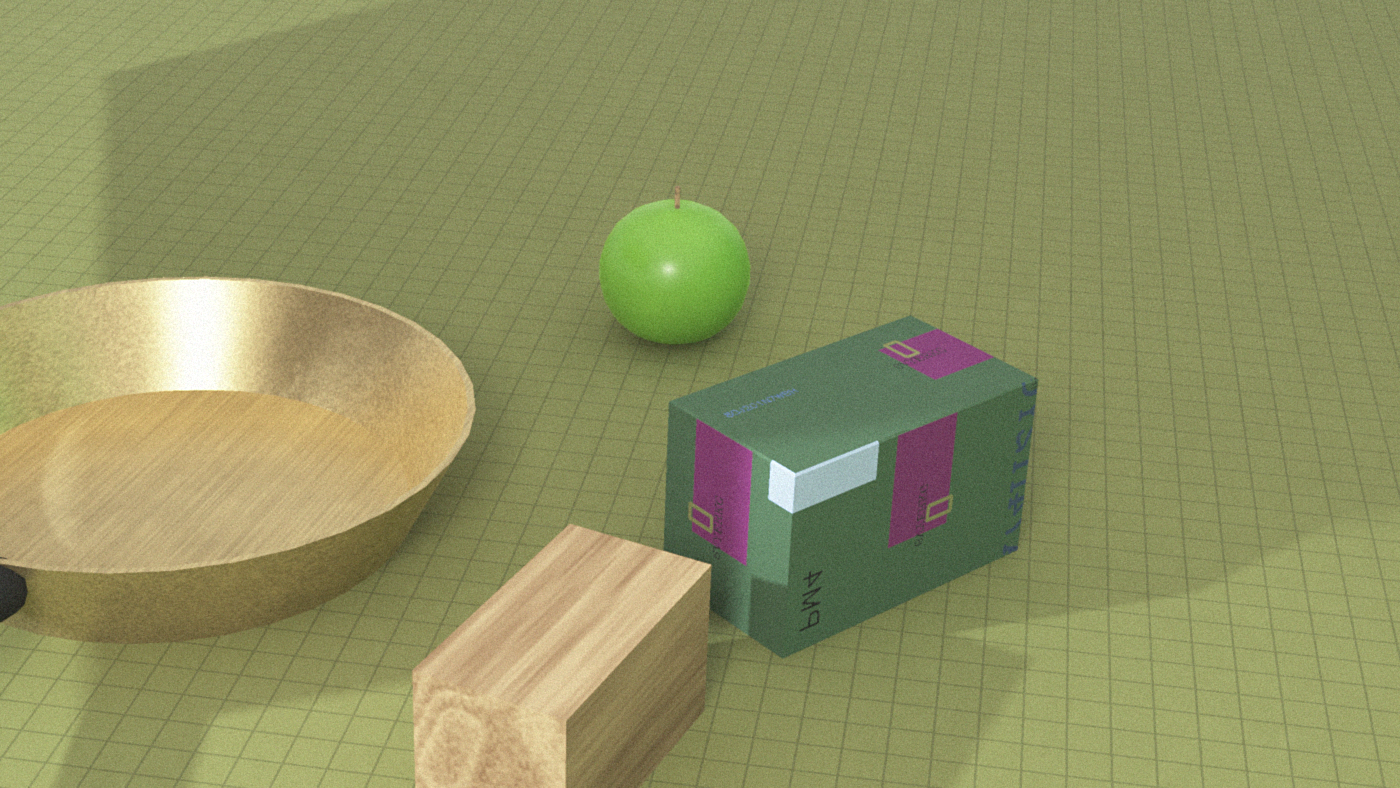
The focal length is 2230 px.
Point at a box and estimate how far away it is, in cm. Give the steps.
Location: (848, 479)
Opposite edges: (809, 351), (899, 603)
Size in pixels = √((899 - 809)² + (603 - 351)²) = 268 px
Actual size ≈ 10.1 cm
Distance = focal length · actual size / size in pixels = 2230 · 10.1 / 268 = 84.0 cm
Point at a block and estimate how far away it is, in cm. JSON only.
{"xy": [568, 671], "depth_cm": 68.9}
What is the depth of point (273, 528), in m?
0.863
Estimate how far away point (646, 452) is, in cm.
93.6
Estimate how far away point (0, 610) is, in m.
0.750
